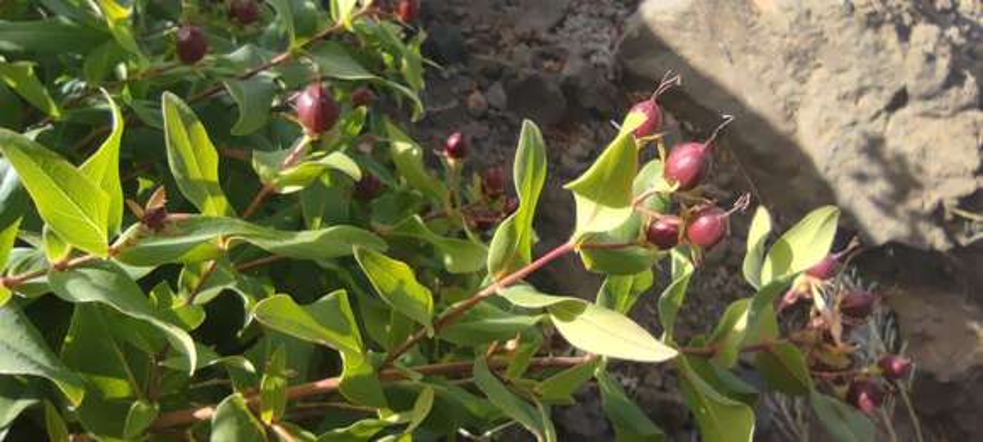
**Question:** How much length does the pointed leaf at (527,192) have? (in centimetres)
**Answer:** 4.9

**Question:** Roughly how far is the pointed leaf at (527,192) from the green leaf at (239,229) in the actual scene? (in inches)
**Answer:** 3.8

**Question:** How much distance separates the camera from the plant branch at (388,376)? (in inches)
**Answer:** 23.3

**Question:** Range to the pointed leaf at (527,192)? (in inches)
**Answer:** 21.7

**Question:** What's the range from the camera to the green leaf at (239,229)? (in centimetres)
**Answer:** 52.8

